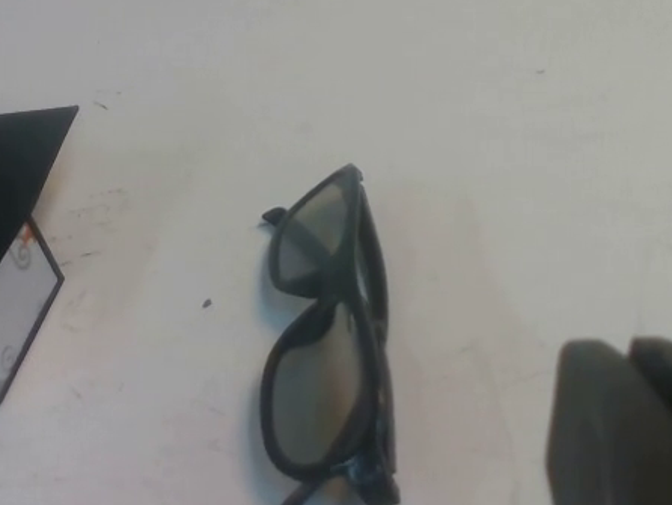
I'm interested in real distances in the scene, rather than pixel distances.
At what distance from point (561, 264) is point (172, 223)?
0.538 feet

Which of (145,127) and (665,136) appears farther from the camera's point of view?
(145,127)

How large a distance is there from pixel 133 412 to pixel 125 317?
49mm

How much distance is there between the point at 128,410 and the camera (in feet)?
1.04

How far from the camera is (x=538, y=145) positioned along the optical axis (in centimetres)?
38.6

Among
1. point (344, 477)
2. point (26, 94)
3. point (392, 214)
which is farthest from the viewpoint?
point (26, 94)

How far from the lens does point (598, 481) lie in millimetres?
98

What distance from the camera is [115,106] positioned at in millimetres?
478

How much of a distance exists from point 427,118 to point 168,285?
0.14 m

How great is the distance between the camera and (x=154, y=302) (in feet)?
1.17

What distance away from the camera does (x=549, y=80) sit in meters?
0.42

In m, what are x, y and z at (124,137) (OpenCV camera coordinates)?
(-0.107, -0.058, 0.453)

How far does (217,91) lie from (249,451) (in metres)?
0.23

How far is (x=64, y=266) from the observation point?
0.38 metres

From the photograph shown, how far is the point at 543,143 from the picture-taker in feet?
1.27

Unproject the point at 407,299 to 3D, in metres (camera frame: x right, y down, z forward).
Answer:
(0.026, 0.017, 0.333)

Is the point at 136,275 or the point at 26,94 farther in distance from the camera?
the point at 26,94
